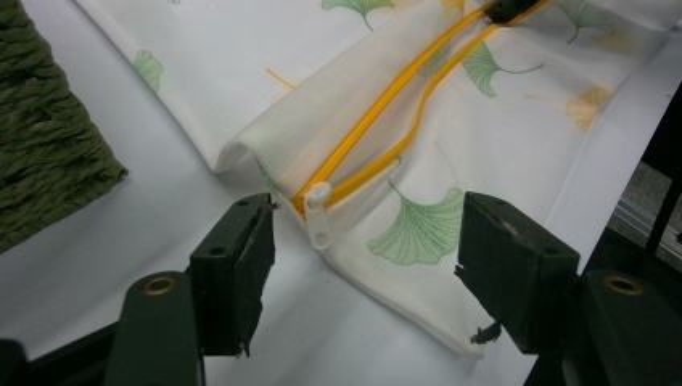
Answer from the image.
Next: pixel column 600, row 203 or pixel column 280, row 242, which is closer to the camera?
Pixel column 280, row 242 is closest.
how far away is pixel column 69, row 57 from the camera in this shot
Close to 172 mm.
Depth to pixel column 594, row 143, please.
202 mm from the camera.
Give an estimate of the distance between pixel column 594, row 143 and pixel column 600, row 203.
I get 43 mm.
